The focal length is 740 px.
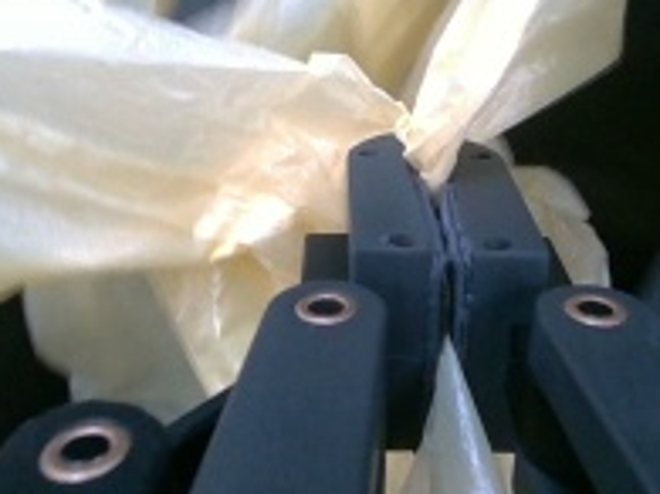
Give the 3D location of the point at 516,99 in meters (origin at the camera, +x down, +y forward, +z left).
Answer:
(-0.027, 0.132, -0.034)

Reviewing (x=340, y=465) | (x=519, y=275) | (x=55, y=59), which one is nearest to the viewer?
(x=340, y=465)

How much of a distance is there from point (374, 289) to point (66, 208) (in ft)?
0.23

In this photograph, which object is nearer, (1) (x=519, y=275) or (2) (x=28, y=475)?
(2) (x=28, y=475)

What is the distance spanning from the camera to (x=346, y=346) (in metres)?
0.07

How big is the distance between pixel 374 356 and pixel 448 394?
22 millimetres

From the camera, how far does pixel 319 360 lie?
0.07m

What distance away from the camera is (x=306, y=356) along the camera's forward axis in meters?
0.07

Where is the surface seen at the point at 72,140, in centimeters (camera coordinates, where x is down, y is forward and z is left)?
(-1.9, 13.0, 4.4)

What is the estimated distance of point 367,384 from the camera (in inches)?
2.72

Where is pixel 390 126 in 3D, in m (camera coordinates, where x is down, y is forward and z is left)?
(-0.022, 0.136, -0.012)

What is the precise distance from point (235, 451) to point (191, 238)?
8.0 centimetres

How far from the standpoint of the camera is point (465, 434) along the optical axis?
0.09 meters

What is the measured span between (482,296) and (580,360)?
0.86 inches

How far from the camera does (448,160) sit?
12.1cm

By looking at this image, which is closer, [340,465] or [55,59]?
[340,465]

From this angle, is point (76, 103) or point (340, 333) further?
point (76, 103)

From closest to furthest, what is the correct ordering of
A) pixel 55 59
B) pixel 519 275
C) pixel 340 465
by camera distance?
1. pixel 340 465
2. pixel 519 275
3. pixel 55 59

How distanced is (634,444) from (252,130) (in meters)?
0.09

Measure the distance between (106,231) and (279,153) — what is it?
3.5 cm

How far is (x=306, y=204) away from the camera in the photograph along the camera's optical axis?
13.5 cm

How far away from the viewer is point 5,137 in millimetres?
129

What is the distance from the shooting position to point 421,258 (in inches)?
3.51
